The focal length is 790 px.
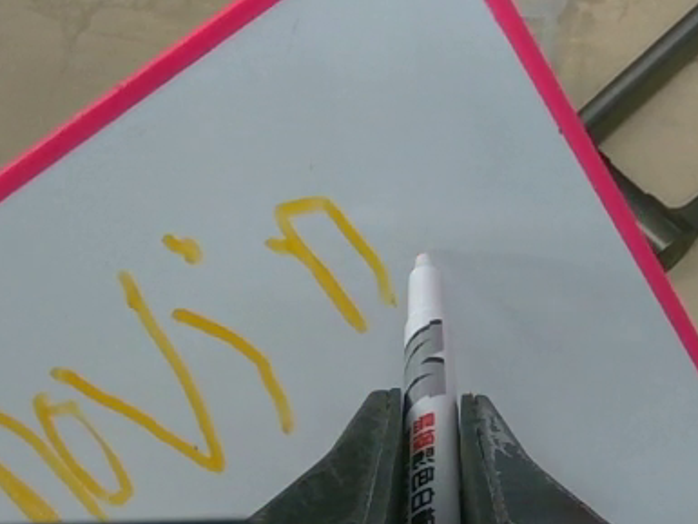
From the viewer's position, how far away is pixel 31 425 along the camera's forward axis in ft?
0.686

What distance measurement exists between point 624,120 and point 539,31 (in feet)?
0.241

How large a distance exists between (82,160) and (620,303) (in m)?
0.141

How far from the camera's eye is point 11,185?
7.57 inches

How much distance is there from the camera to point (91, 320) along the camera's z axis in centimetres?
20.2

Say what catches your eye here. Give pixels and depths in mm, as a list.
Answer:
- black bracket [697,33]: 394 mm
- whiteboard [515,160]: 196 mm
- lettering [116,405]: 209 mm
- slim white marker pen [421,332]: 151 mm

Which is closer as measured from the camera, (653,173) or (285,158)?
(285,158)

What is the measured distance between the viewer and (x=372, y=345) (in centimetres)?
20.8

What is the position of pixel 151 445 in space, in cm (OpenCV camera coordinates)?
(-5.1, 4.8, 21.3)

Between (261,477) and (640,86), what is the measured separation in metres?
0.290

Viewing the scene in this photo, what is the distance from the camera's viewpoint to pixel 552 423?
8.53 inches

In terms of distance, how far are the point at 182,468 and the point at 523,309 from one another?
10.0cm

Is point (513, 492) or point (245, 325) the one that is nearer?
point (513, 492)

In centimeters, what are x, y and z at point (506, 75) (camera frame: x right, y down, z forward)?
(3.9, -4.6, 19.1)

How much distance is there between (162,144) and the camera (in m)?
0.192

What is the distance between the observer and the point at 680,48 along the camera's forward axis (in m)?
0.394

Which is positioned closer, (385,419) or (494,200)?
(385,419)

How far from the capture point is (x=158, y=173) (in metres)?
0.194
